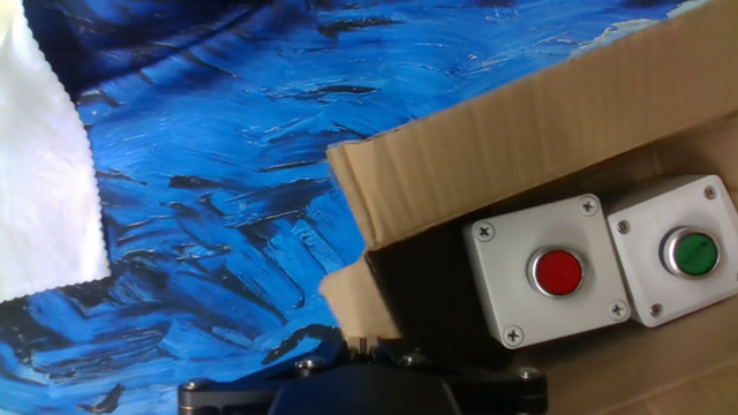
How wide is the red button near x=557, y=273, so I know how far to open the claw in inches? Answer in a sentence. The physical width of the red button near x=557, y=273 comes out to 1.0 inches.
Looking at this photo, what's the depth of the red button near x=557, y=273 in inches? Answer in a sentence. The red button near x=557, y=273 has a depth from the camera of 11.1 inches.
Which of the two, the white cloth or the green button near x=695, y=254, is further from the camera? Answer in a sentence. Of the white cloth and the green button near x=695, y=254, the one farther from the camera is the white cloth.
